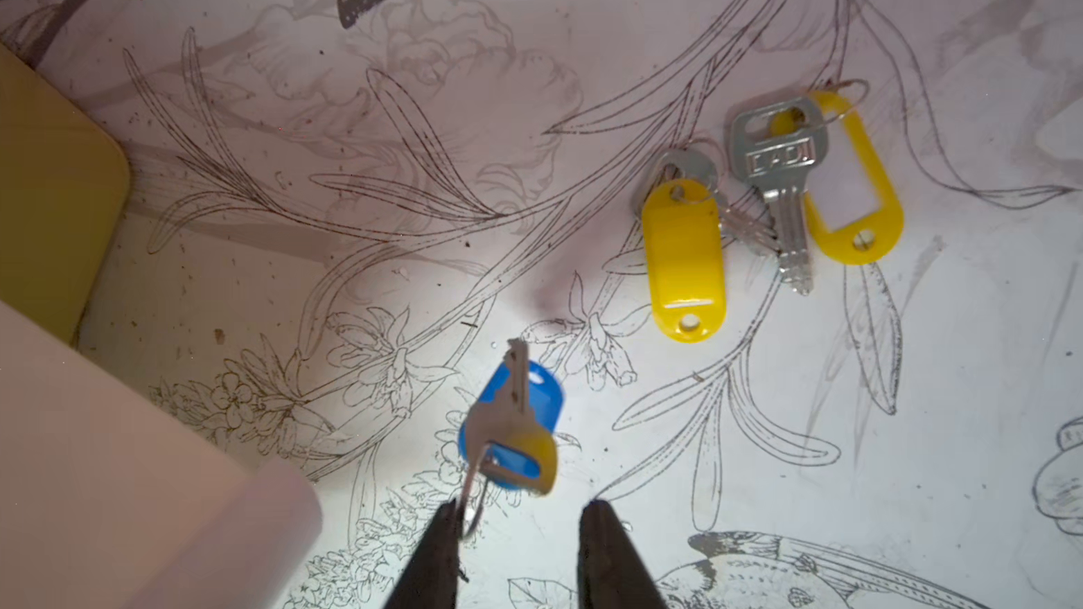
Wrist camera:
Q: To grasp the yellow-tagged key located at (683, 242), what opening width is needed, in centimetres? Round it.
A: 2 centimetres
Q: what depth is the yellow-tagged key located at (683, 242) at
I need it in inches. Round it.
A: 6 inches
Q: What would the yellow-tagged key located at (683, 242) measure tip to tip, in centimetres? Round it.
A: 5 centimetres
